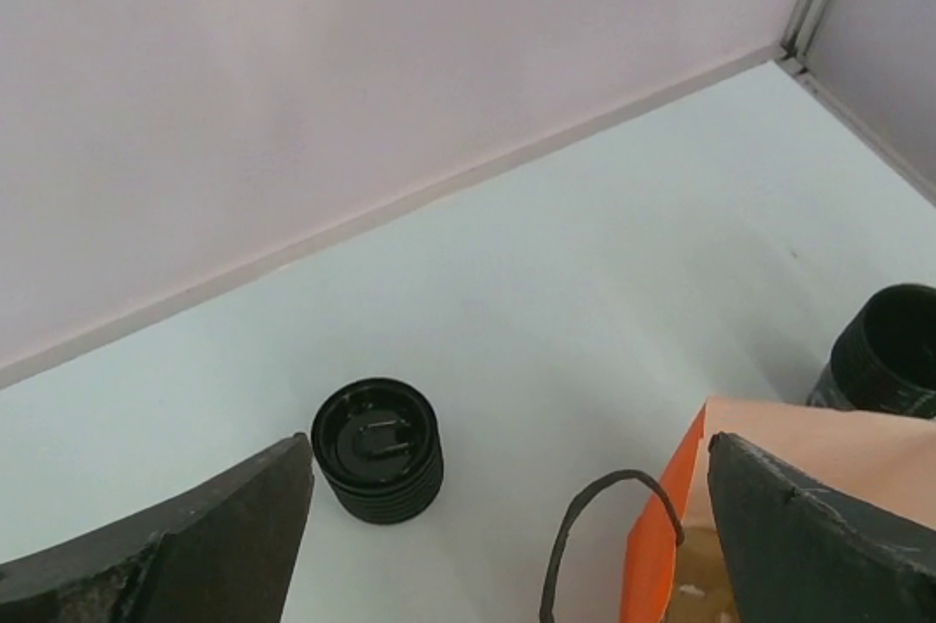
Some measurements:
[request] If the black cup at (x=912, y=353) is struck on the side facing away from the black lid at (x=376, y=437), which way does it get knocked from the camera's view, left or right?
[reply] left
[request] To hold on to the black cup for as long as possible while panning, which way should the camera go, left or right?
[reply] right
